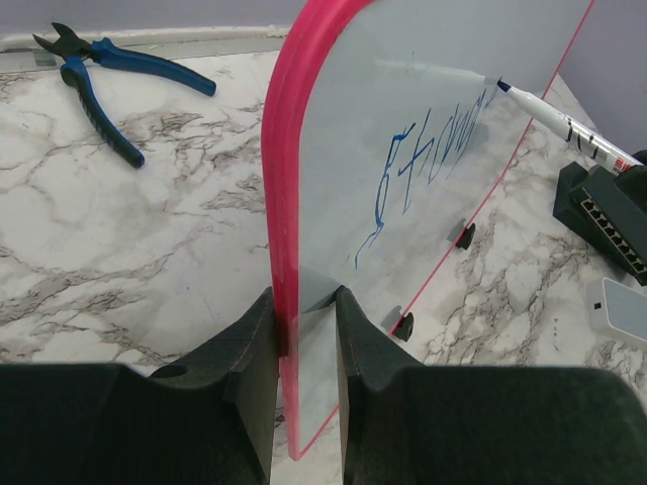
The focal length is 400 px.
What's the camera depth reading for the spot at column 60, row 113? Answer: It's 33.4 cm away.
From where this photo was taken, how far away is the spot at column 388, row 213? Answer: It's 15.0 cm away.
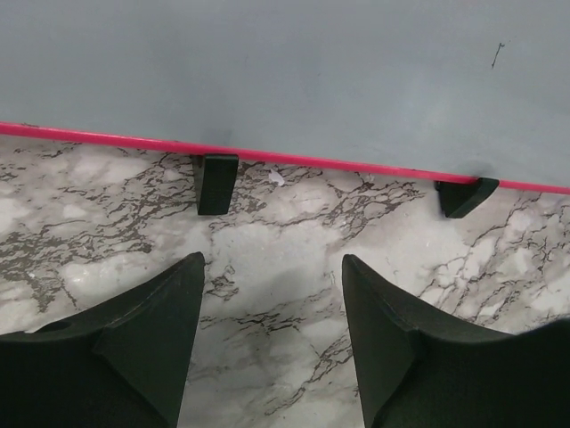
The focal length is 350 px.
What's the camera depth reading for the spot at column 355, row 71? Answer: It's 11.9 cm away.
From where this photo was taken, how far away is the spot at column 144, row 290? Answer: It's 10.1 cm away.
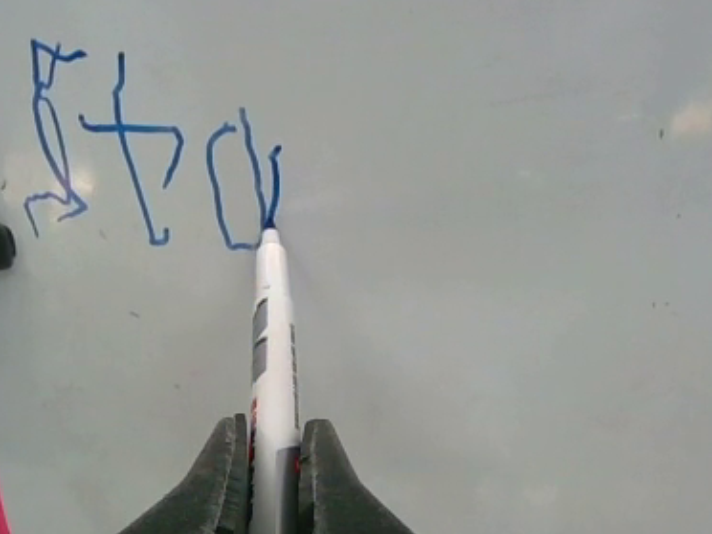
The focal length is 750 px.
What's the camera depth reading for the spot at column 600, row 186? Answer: It's 19.2 cm away.
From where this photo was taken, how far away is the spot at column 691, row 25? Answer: It's 17.5 cm away.
